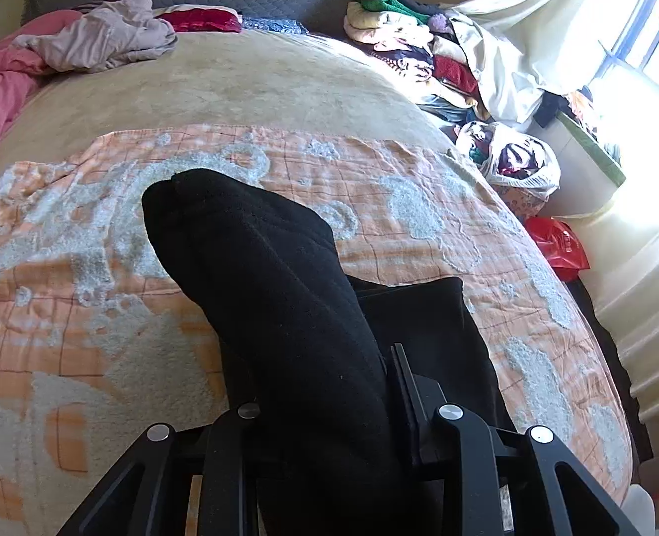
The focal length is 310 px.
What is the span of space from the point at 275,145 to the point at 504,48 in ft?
5.54

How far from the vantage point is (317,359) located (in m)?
0.09

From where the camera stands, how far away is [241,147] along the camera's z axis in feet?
1.36

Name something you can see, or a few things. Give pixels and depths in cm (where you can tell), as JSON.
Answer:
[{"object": "bed", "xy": [230, 88], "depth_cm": 57.1}, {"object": "curtain", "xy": [513, 33]}]

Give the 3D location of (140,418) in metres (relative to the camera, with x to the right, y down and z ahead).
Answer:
(-0.142, 0.108, 0.175)

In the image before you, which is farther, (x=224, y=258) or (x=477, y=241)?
(x=477, y=241)

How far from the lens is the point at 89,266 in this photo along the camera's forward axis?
0.23m

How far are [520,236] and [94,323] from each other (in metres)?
0.63

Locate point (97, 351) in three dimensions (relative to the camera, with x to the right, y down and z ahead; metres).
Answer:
(-0.192, 0.065, 0.191)

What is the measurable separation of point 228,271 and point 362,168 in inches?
16.30

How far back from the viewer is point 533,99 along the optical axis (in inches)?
50.55

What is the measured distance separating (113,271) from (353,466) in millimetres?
273

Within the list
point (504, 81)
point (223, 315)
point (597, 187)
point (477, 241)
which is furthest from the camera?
point (504, 81)

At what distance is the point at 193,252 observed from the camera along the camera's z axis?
0.309 ft

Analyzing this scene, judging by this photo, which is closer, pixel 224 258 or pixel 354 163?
pixel 224 258

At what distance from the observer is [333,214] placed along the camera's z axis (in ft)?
1.22

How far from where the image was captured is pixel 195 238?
95mm

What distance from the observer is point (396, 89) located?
2.791ft
